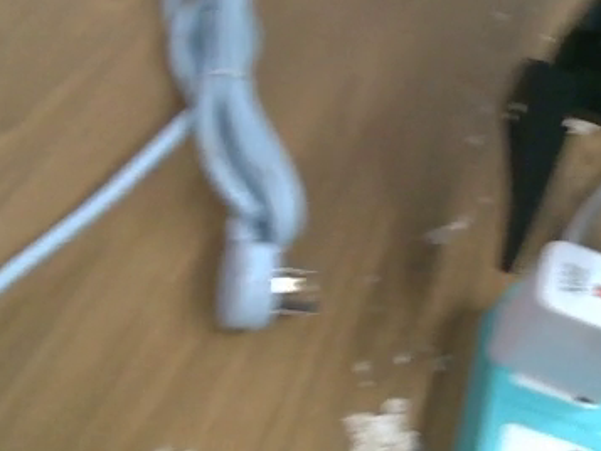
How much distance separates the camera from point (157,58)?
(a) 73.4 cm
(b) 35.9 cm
(b)
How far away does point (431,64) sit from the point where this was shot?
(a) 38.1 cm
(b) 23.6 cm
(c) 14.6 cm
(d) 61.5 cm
(a)
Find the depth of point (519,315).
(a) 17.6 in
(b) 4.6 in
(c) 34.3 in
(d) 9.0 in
(d)
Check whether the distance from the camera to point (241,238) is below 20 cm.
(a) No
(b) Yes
(a)
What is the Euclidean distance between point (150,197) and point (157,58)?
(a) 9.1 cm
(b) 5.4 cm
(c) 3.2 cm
(a)
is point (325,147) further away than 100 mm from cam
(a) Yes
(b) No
(a)
